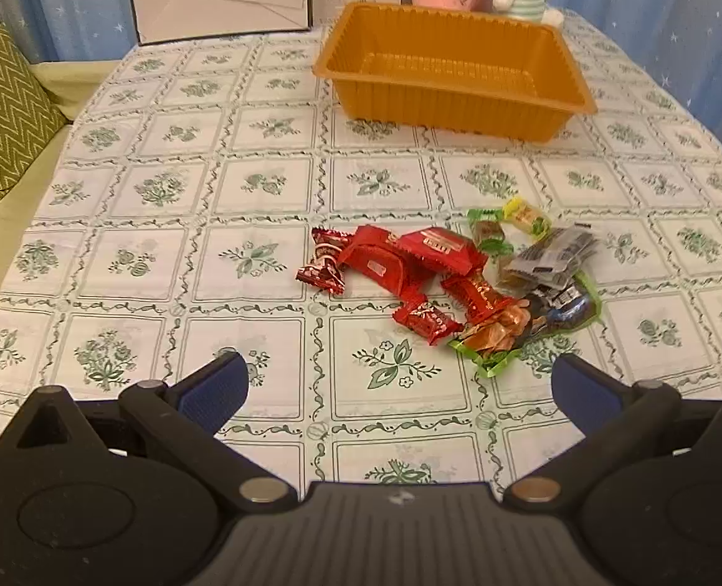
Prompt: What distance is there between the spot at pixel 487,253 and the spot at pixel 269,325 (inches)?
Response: 6.6 inches

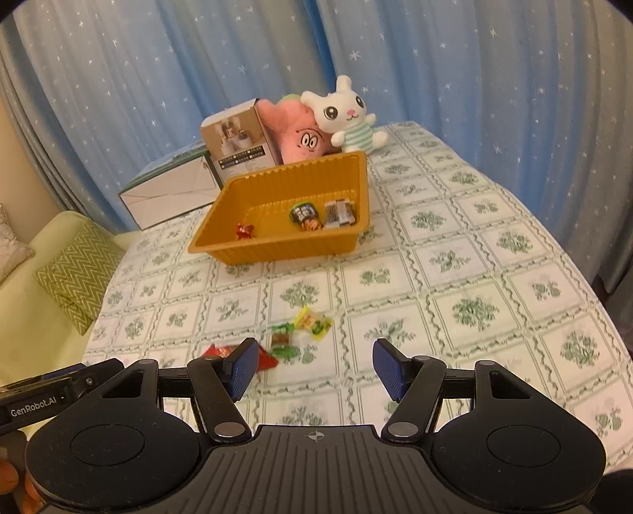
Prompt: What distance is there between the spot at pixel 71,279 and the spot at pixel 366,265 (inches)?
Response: 48.4 inches

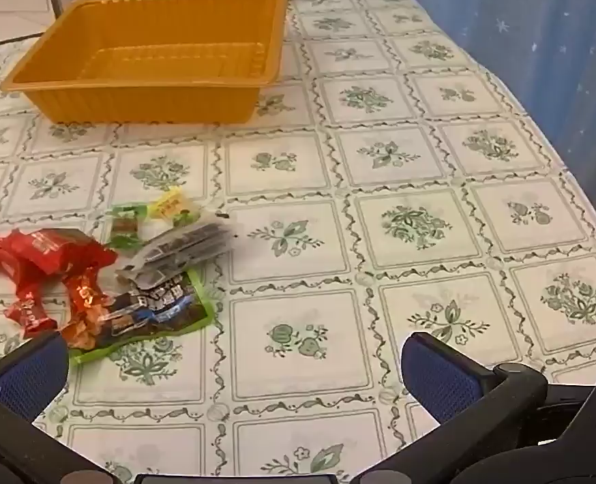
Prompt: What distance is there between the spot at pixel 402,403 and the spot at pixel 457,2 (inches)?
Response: 33.5 inches

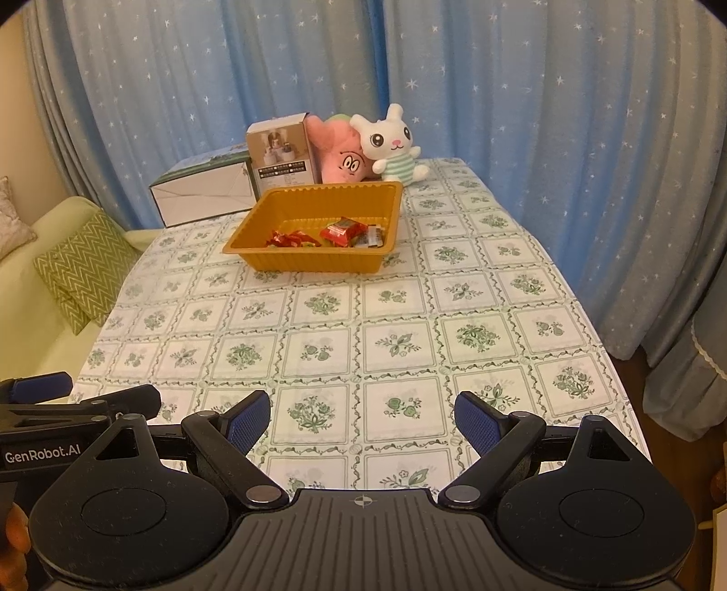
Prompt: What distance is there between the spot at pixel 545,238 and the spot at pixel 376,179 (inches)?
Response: 22.8 inches

